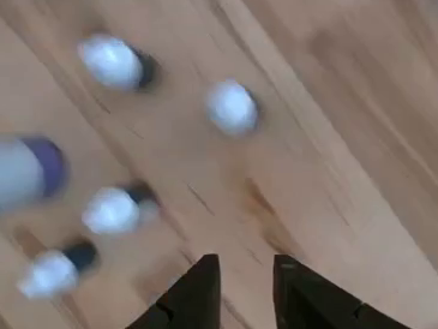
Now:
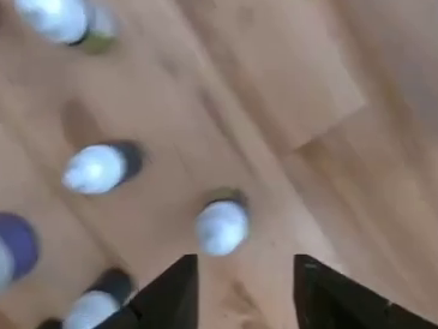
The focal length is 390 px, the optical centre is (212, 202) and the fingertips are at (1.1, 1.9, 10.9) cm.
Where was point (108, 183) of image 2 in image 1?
[126, 78]
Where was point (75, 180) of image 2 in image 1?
[92, 70]
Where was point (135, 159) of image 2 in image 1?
[150, 68]
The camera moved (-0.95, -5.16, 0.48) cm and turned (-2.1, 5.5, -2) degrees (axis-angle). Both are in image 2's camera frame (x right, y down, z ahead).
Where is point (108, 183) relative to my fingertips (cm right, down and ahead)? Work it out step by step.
Match in image 1: (126, 78)
Lens distortion: small
With the camera's turn undone = (126, 78) rotated by (2.1, -5.5, 2) degrees = (89, 55)
Shift in y = 55 - 183 = -128 px
Pixels from centre = 55 - 202 = -147 px
Depth = (focal length · move down - pixels from centre · move ahead) / shift = (390 · (-5.16) - (-147) · 0.48) / (-128) = (-2012.4 - (-70.56)) / (-128) = -1941.84 / (-128) = 15.2 cm
Right of the camera = (x - centre x) · depth / focal length = (108 - 212) · 15.2 / 390 = -4.1 cm
Down from the camera = (y - centre y) · depth / focal length = (183 - 202) · 15.2 / 390 = -0.7 cm
From the fingertips = (right, down, depth) - fingertips = (-4.1, -0.7, 15.2) - (1.1, 1.9, 10.9) = (-5.2, -2.6, 4.3) cm
If I closed now, would that point be between the fingertips? no
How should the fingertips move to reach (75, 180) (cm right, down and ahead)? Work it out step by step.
Match in image 1: (92, 70)
Lens distortion: small
With the camera's turn undone = (92, 70) rotated by (2.1, -5.5, 2) degrees = (53, 44)
Shift in y = 44 - 180 = -136 px
Pixels from centre = 44 - 202 = -158 px
Depth = (focal length · move down - pixels from centre · move ahead) / shift = (390 · (-5.16) - (-158) · 0.48) / (-136) = (-2012.4 - (-75.84)) / (-136) = -1936.56 / (-136) = 14.2 cm
Right of the camera = (x - centre x) · depth / focal length = (75 - 212) · 14.2 / 390 = -5.0 cm
Down from the camera = (y - centre y) · depth / focal length = (180 - 202) · 14.2 / 390 = -0.8 cm
From the fingertips = (right, down, depth) - fingertips = (-5.0, -0.8, 14.2) - (1.1, 1.9, 10.9) = (-6.1, -2.7, 3.3) cm
If I closed now, would that point be between the fingertips? no
